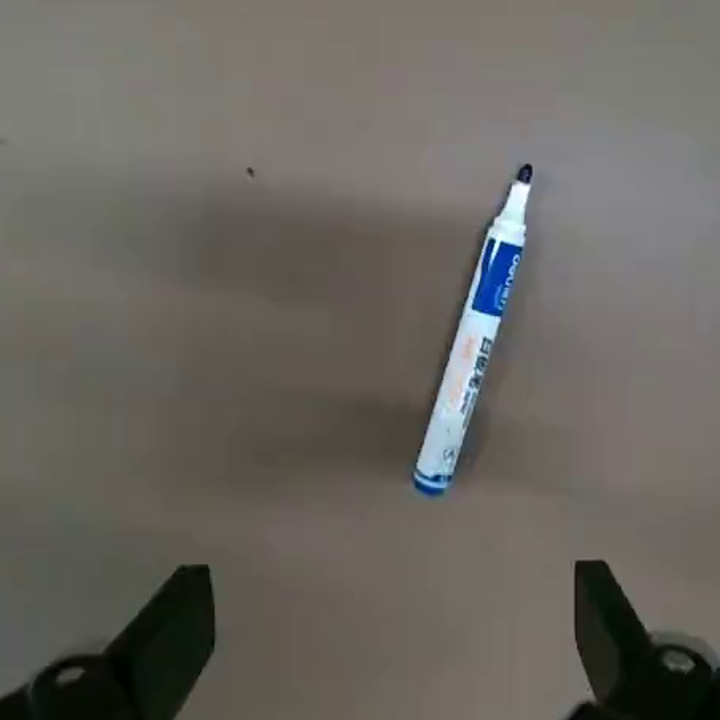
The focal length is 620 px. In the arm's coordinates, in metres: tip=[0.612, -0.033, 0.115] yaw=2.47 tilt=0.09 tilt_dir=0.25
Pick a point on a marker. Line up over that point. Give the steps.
Marker: at (506, 236)
Going straight down, the gripper lands at: (425, 439)
Offset right in the picture: about 0.031 m
Offset up in the picture: about 0.081 m
Picture right, in the arm's axes = (cos(yaw), sin(yaw)) = (cos(2.47), sin(2.47)) = (-0.783, 0.622)
Picture up, in the arm's axes = (-sin(yaw), cos(yaw)) = (-0.622, -0.783)
Move = offset right * picture right + offset up * picture up = 0.031 * (-0.783, 0.622) + 0.081 * (-0.622, -0.783) = (-0.075, -0.044) m
Goal = tip + move = (0.612, -0.033) + (-0.075, -0.044) = (0.537, -0.077) m
Distance to move = sqrt((-0.075)^2 + (-0.044)^2) = 0.087 m
Lined up to begin with (within 0.02 m)? 0.087 >= 0.02, so no
